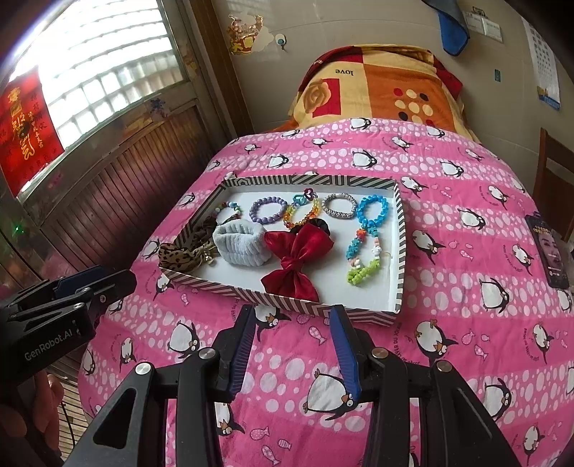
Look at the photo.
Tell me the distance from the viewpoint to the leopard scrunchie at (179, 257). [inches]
The camera is 11.7 inches from the leopard scrunchie at (179, 257).

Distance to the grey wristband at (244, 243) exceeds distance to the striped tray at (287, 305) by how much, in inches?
About 1.7 inches.

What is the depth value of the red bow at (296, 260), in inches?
Looks like 10.2 inches.

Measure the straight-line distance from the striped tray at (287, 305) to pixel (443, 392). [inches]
Close to 7.4 inches.

